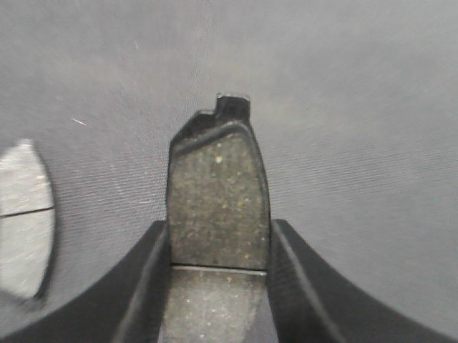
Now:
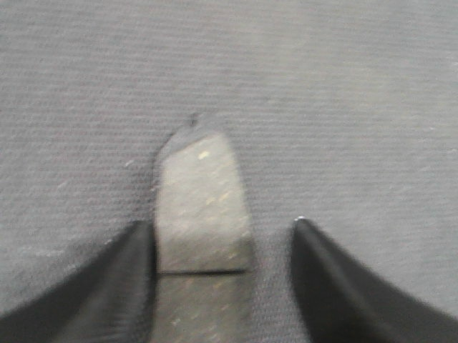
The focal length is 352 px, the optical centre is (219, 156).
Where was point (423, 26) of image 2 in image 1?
[302, 77]
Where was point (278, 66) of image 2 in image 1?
hidden
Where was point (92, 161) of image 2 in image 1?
[159, 159]
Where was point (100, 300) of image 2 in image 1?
on the gripper
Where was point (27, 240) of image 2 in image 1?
[136, 197]
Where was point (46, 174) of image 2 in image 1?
[140, 167]
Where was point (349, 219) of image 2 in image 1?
[285, 172]
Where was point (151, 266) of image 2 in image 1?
on the gripper
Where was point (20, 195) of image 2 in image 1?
[130, 178]
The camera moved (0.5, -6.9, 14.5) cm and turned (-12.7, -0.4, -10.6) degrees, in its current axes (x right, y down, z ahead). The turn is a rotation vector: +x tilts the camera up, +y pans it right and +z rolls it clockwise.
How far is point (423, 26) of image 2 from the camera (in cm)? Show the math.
Match in image 1: (302, 77)
Lens distortion: small
Corrected for the turn = (302, 77) rotated by (12.7, 0.4, 10.6) degrees = (333, 8)
Shift in x = 333 - 423 = -90 px
Pixels from centre = 333 - 219 = 114 px
Depth = (focal length × move right - pixels from centre × move ahead) / shift = (352 × 0.5 - 114 × 14.5) / (-90) = (176 - 1653) / (-90) = -1477 / (-90) = 16.4 cm
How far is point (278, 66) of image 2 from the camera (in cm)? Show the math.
Match in image 1: hidden, so can't triangulate
Estimated depth ≈ 14.6 cm
